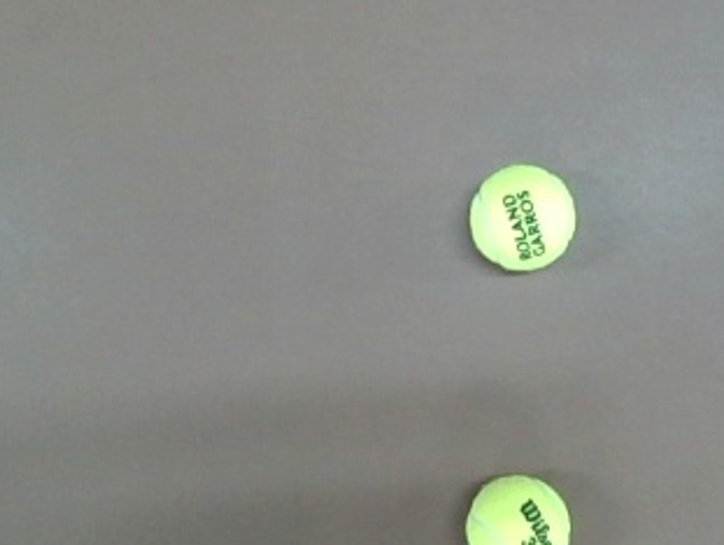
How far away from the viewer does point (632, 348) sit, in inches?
24 in
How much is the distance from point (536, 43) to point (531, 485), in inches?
12 in
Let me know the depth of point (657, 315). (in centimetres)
59 cm
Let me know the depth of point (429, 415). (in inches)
24 in
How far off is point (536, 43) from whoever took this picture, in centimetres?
60 cm
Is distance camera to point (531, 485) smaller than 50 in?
yes
